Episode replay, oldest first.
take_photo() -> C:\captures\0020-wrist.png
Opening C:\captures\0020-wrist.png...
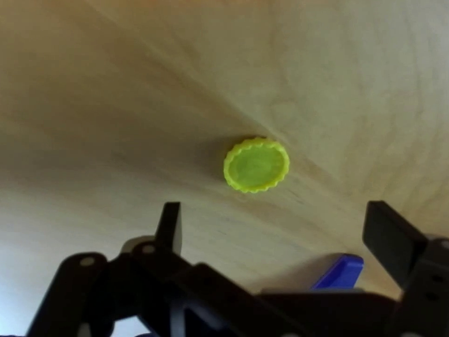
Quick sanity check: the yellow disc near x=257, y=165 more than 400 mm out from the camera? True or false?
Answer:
false
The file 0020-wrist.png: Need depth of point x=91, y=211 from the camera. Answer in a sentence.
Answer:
Its depth is about 183 mm.
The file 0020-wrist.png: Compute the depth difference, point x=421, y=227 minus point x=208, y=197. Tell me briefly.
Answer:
By about 41 mm.
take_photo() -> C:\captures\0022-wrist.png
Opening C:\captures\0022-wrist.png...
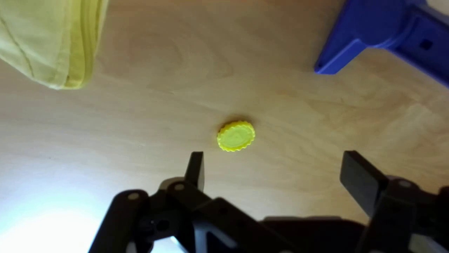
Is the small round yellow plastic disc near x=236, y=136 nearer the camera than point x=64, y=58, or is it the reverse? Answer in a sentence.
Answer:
The closer one is point x=64, y=58.
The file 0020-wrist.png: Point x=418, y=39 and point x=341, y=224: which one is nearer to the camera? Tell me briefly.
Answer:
Should be point x=418, y=39.
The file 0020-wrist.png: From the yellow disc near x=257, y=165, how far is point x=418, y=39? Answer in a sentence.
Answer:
They're about 83 mm apart.
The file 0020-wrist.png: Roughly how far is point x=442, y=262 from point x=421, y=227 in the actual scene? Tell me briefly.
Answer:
Approximately 138 mm.
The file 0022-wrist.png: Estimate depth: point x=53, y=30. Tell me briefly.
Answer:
86 mm from the camera.
